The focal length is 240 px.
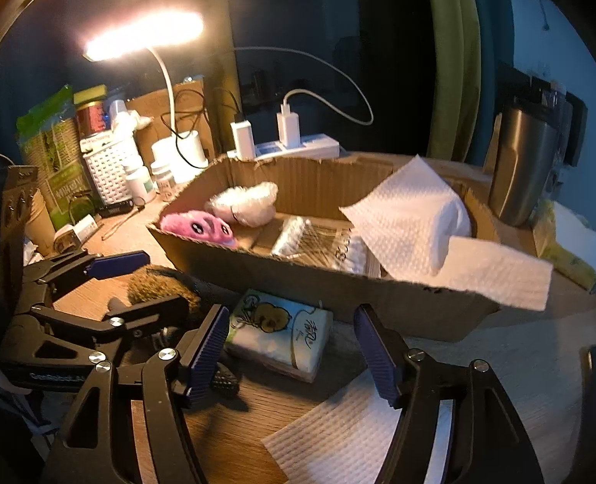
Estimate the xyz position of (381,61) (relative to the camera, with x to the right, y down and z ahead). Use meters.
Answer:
(0.273, -0.578, 0.563)

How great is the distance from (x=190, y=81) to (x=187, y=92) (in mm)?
22

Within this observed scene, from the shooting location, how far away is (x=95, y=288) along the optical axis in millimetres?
199

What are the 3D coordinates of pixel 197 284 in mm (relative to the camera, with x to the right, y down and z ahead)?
(-92, 39, 202)

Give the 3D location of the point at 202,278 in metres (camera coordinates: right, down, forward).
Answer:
(-0.085, 0.032, 0.198)

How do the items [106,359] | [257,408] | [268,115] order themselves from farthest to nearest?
[268,115] → [257,408] → [106,359]

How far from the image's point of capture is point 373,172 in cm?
20.5

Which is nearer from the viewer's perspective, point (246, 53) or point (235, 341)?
point (235, 341)

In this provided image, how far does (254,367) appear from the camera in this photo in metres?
0.14

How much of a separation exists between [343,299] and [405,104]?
2.640ft

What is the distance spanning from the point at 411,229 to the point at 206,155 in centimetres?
40.8

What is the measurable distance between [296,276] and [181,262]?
0.12m

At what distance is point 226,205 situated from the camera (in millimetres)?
230

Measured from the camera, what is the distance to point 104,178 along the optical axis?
0.29m

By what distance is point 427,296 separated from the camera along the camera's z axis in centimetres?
10.6

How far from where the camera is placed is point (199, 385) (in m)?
0.07

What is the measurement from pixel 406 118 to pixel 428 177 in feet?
2.26

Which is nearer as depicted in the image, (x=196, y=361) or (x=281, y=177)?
(x=196, y=361)

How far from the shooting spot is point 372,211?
0.663ft

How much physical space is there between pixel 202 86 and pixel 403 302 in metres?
0.44

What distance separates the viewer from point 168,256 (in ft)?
0.62

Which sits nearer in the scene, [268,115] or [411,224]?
[411,224]

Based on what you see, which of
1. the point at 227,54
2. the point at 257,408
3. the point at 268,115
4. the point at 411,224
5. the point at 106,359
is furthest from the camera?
the point at 268,115
